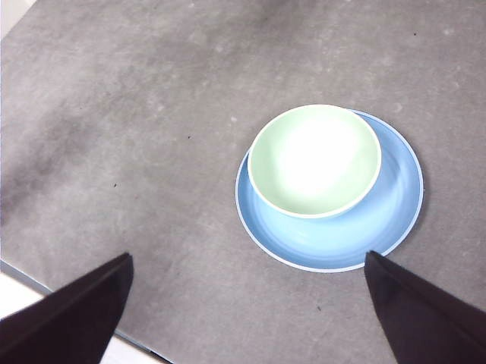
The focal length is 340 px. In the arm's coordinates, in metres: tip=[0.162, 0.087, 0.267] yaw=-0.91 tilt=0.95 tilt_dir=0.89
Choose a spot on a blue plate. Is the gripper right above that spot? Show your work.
Blue plate: at (331, 244)
Going straight down, the gripper lands at: (324, 341)
Error right in the image ≈ 0.018 m
Error up in the image ≈ 0.093 m
Image right, in the arm's axes = (cos(yaw), sin(yaw)) = (cos(-0.91), sin(-0.91)) = (0.614, -0.790)
Image up, in the arm's axes = (-sin(yaw), cos(yaw)) = (0.790, 0.614)
Move = error right * image right + error up * image up = 0.018 * (0.614, -0.790) + 0.093 * (0.790, 0.614) = (0.085, 0.043) m
Target = tip + move = (0.162, 0.087) + (0.085, 0.043) = (0.247, 0.130) m
Length of the move = sqrt(0.085^2 + 0.043^2) = 0.095 m
Lined up (within 0.02 m)? 0.095 >= 0.02, so no
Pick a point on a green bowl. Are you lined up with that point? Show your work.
Green bowl: at (314, 158)
Going straight down, the gripper lands at: (324, 341)
Error right in the image ≈ 0.011 m, after correcting for the viewing angle (in raw pixels, the point is left of the landing spot)
Error up in the image ≈ 0.203 m
Image right, in the arm's axes = (cos(yaw), sin(yaw)) = (cos(-0.91), sin(-0.91)) = (0.614, -0.790)
Image up, in the arm's axes = (-sin(yaw), cos(yaw)) = (0.790, 0.614)
Move = error right * image right + error up * image up = 0.011 * (0.614, -0.790) + 0.203 * (0.790, 0.614) = (0.167, 0.116) m
Target = tip + move = (0.162, 0.087) + (0.167, 0.116) = (0.329, 0.203) m
Length of the move = sqrt(0.167^2 + 0.116^2) = 0.203 m
Lined up (within 0.02 m)? 0.203 >= 0.02, so no
